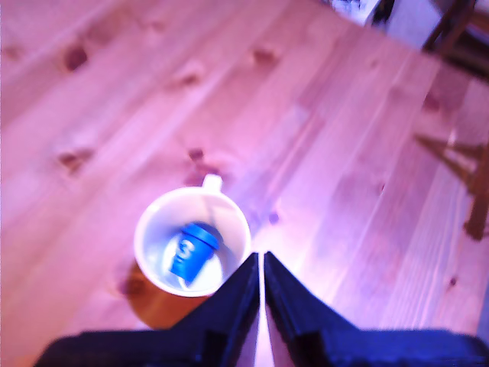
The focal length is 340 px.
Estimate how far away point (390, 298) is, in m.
0.34
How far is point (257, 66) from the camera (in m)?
0.45
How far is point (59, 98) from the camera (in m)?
0.39
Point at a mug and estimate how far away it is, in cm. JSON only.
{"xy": [180, 206], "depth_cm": 28.1}
